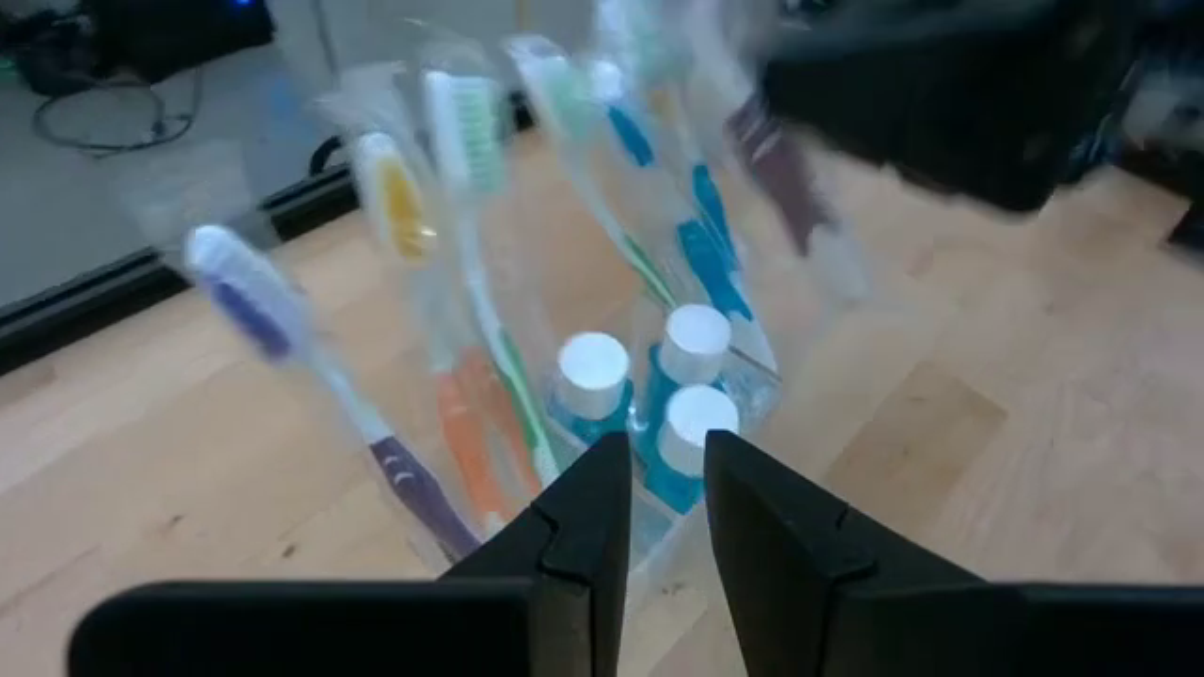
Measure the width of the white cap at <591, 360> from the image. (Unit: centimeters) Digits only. 2
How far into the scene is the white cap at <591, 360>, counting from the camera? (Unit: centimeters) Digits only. 20
